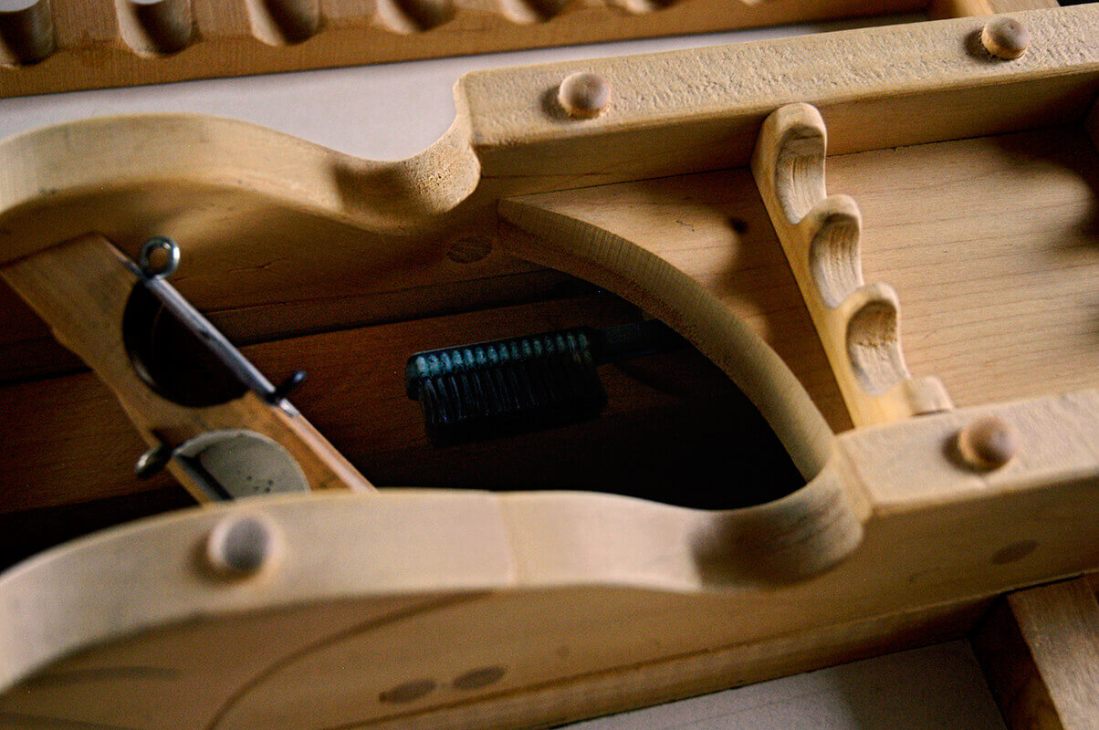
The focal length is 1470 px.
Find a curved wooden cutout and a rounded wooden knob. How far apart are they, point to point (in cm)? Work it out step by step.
Curved wooden cutout: pixel (678, 312), depth ~ 36.1 cm
Rounded wooden knob: pixel (242, 546), depth ~ 25.8 cm
Difference in the image plane ~ 9.6 cm
Depth difference = 36.1 - 25.8 = 10.3 cm
Straight-line distance = sqrt(difference in the image plane**2 + depth difference**2) = sqrt(9.6**2 + 10.3**2) = 14.1 cm
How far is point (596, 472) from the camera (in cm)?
43.0
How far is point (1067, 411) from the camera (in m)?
0.30
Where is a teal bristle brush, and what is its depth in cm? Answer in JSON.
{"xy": [523, 380], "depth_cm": 38.7}
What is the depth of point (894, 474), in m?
0.29
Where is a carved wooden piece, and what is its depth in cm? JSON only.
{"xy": [838, 274], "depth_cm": 33.7}
